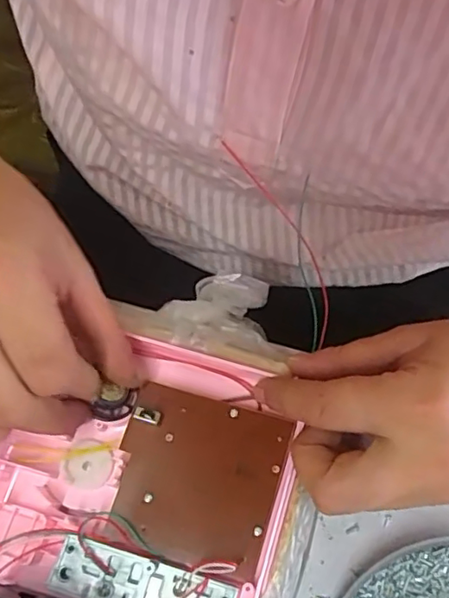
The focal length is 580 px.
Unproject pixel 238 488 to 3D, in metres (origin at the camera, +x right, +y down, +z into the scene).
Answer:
(0.007, 0.086, 0.251)

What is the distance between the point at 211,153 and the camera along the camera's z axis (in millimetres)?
276

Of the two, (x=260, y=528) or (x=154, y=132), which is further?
(x=154, y=132)

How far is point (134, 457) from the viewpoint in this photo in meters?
0.260

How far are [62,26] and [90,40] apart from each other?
0.054 feet

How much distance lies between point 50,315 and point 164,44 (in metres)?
0.112

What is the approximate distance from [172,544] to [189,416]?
5.8 cm

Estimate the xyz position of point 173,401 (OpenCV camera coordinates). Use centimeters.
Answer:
(-2.3, 5.0, 27.0)

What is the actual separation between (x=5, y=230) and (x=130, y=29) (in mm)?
88

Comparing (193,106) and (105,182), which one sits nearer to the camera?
(193,106)

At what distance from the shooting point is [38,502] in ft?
0.861

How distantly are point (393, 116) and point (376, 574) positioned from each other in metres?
0.200

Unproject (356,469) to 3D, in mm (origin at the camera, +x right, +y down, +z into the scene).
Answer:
(52, 68, 219)

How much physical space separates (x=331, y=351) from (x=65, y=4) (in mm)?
187

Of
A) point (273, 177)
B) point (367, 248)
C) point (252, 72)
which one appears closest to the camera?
point (252, 72)

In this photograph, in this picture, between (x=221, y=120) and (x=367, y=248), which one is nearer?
(x=221, y=120)

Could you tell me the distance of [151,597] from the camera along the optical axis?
0.230 meters

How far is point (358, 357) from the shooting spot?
264 mm

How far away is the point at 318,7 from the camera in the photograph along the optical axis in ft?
0.741

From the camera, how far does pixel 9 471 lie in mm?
264

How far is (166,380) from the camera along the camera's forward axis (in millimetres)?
283

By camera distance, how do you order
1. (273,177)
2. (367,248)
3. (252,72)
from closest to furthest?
(252,72) → (273,177) → (367,248)

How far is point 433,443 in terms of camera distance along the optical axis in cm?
21.6
